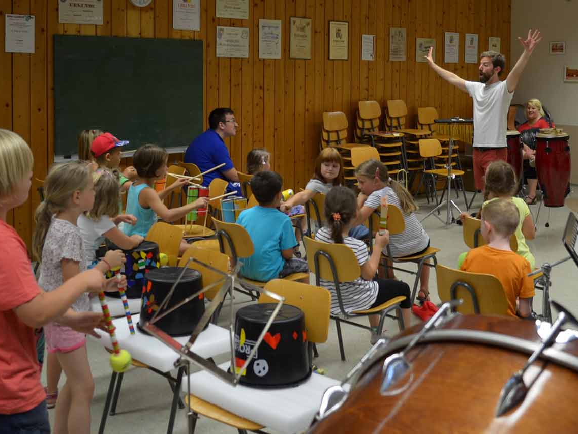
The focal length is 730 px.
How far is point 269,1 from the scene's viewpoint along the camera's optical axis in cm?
797

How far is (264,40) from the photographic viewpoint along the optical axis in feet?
26.2

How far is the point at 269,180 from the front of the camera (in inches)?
162

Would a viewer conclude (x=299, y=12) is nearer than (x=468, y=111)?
Yes

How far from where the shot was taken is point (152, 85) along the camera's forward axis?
720 centimetres

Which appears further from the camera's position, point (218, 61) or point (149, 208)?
point (218, 61)

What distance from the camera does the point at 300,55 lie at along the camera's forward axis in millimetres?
8335

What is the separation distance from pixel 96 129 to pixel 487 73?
3482mm

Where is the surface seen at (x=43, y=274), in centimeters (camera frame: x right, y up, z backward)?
(-87, -20, -260)

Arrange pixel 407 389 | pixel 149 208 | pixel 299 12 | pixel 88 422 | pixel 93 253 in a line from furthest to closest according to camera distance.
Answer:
1. pixel 299 12
2. pixel 149 208
3. pixel 93 253
4. pixel 88 422
5. pixel 407 389

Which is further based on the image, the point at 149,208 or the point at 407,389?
the point at 149,208

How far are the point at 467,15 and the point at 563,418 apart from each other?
10.0 meters

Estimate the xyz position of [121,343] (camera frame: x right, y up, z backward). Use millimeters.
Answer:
(-631, -478, -2762)

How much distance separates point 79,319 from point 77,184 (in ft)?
2.05

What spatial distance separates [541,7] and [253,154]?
21.9 ft

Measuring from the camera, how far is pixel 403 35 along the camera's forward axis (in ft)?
30.8

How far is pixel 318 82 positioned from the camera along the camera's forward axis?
8.61 meters

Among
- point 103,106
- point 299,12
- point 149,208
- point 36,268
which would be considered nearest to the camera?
point 149,208

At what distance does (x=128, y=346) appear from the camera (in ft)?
8.96

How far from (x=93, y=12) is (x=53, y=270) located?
4.68m

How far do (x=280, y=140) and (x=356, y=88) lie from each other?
136 cm

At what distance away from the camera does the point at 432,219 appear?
318 inches

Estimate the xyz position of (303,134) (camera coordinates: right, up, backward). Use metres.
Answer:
(0.17, 0.97, -8.58)
